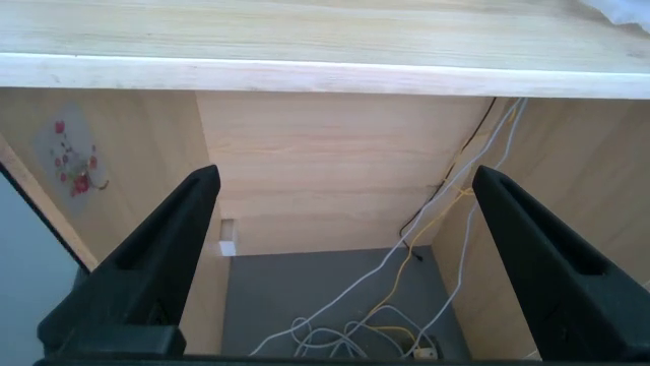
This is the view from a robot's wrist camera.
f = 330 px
Between the surface at [99, 223] and the surface at [135, 78], the more distant from the lens is the surface at [99, 223].
In this image, the depth of the surface at [272, 127] is roughly 76 cm.
A string stretched from the surface at [212, 79] to the surface at [591, 63] would measure 24 cm.
